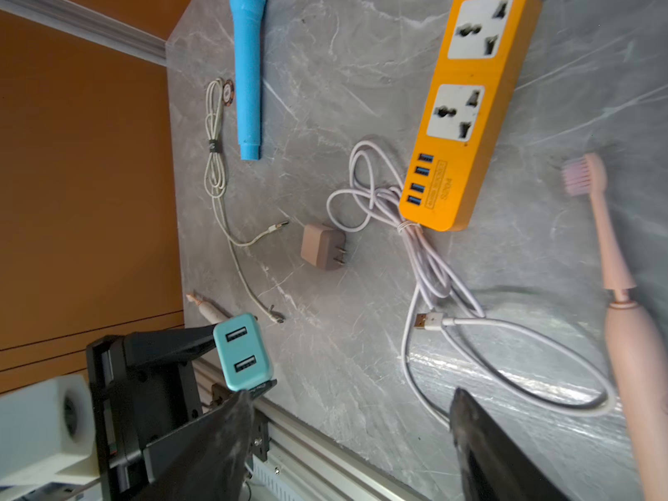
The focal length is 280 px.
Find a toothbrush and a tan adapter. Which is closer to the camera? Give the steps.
Toothbrush: at (623, 330), depth ≈ 15.6 cm
Tan adapter: at (322, 246), depth ≈ 30.6 cm
Compare the depths: 15.6 < 30.6
Closer to the camera: toothbrush
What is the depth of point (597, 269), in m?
0.177
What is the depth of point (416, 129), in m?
0.253
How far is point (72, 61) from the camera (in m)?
0.600
